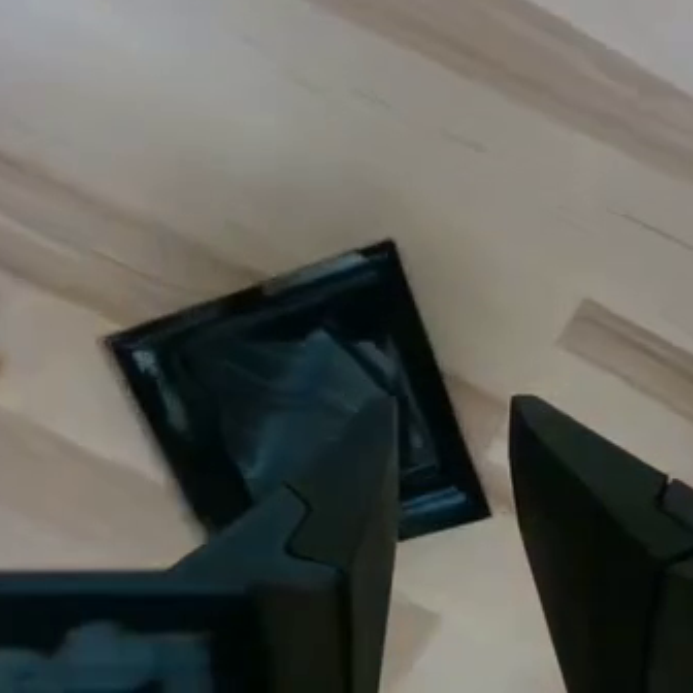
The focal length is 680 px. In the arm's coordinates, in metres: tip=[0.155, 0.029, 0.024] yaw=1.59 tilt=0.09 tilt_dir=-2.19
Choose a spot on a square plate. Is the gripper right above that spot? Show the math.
Square plate: at (275, 392)
Spot straight below the gripper: (467, 353)
Offset right in the picture: about -0.039 m
Offset up in the picture: about -0.006 m
Picture right, in the arm's axes = (cos(yaw), sin(yaw)) = (cos(1.59), sin(1.59)) = (-0.019, 1.000)
Picture up, in the arm's axes = (-sin(yaw), cos(yaw)) = (-1.000, -0.019)
Move = offset right * picture right + offset up * picture up = -0.039 * (-0.019, 1.000) + (-0.006) * (-1.000, -0.019) = (0.007, -0.039) m
Goal = tip + move = (0.155, 0.029) + (0.007, -0.039) = (0.162, -0.010) m
Distance to move = sqrt(0.007^2 + (-0.039)^2) = 0.040 m
Lined up (within 0.02 m)? 0.040 >= 0.02, so no
